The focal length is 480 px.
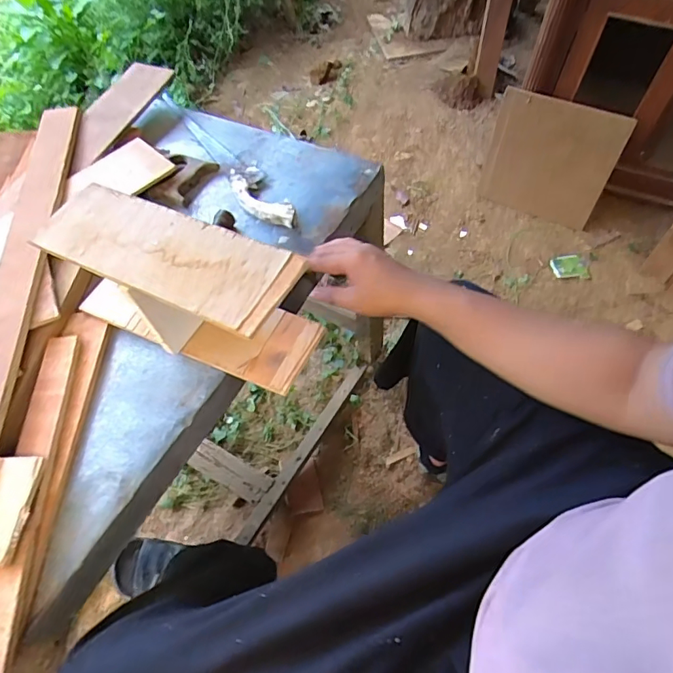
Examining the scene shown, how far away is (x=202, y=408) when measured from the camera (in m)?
0.589

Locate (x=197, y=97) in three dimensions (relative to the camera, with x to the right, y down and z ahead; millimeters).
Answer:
(-473, -811, 1643)

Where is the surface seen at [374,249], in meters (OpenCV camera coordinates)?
(0.045, -0.103, 0.572)

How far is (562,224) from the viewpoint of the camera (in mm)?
1449

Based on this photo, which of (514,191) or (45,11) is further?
(45,11)

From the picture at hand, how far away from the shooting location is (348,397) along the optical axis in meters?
1.152

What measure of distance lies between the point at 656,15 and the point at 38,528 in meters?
1.508

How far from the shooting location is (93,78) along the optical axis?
5.328 ft

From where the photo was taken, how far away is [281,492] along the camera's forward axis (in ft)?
3.293

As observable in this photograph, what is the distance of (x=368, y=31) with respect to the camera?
1.832 metres

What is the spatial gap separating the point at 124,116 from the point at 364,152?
92.4cm

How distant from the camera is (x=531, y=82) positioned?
5.085 feet

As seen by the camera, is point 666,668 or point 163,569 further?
point 163,569

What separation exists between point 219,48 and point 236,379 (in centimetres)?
148.8

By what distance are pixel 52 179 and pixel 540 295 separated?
1.150 m

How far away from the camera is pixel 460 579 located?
1.449 feet

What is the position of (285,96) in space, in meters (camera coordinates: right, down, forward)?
(-0.180, -0.840, 1.693)

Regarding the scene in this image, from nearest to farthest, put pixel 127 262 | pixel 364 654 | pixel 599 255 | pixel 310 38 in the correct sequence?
pixel 364 654, pixel 127 262, pixel 599 255, pixel 310 38

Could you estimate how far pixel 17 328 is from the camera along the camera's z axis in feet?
1.922

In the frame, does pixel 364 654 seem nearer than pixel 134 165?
Yes

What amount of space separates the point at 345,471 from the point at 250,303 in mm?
724

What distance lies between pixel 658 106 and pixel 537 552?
133.2 cm

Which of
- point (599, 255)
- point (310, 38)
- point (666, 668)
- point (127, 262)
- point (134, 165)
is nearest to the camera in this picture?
point (666, 668)
